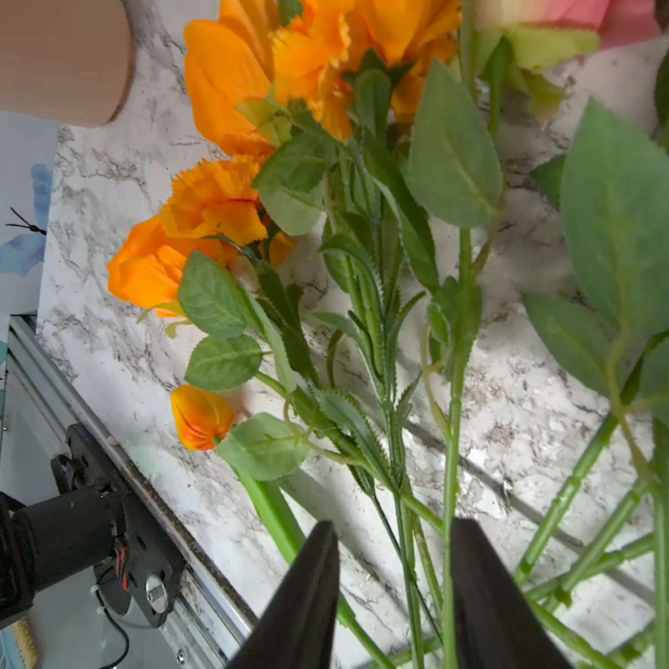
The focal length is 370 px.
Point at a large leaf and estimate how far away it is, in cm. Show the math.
Location: (455, 168)
Endpoints: (425, 85), (473, 227)
Size in the image = √((473 - 425)² + (227 - 85)²) = 150 px
True size ≈ 4.6 cm
Depth = focal length × true size / size in the image = 370 × 4.6 / 150 = 11.3 cm
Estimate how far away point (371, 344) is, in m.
0.160
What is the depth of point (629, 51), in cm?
14.1
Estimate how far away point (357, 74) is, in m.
0.120
